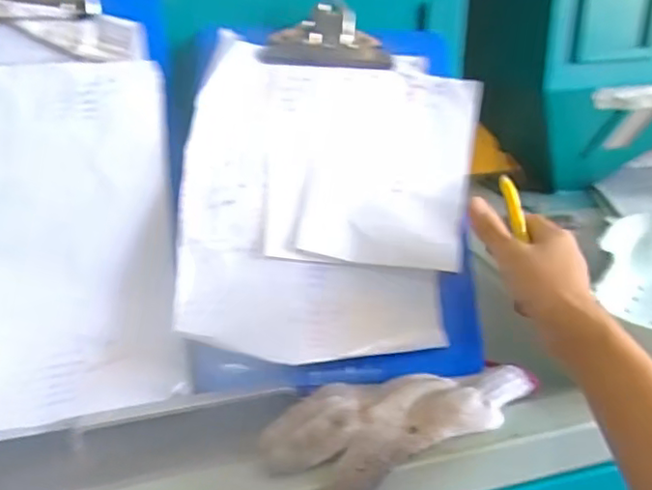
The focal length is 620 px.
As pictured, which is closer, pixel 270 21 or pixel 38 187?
pixel 38 187

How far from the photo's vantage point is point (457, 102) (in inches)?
22.16

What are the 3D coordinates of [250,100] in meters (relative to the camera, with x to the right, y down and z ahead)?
(-0.066, -0.125, 0.542)

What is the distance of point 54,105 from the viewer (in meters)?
0.492

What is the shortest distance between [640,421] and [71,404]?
0.379 metres

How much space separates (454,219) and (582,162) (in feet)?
1.361

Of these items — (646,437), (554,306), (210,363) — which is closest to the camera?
(646,437)

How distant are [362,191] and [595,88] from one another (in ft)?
1.195

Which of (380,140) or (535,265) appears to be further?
(380,140)

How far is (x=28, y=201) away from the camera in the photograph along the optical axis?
19.19 inches

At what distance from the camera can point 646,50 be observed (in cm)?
71.7

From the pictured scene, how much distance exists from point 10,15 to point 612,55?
61.0cm

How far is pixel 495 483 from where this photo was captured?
16.84 inches

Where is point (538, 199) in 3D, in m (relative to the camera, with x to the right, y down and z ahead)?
(0.300, -0.064, 0.885)

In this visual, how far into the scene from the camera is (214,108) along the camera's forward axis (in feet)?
1.737

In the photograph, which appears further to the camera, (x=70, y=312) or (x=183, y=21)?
(x=183, y=21)

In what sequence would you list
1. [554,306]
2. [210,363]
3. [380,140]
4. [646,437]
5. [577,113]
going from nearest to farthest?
[646,437]
[554,306]
[210,363]
[380,140]
[577,113]

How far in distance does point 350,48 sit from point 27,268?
13.04 inches

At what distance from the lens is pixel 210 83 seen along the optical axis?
1.764 ft

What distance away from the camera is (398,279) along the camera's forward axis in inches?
19.76

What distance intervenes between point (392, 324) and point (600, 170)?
53.3 cm

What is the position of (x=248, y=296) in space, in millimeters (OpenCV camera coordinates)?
(-60, 40, 478)

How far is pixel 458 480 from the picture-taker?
420 millimetres
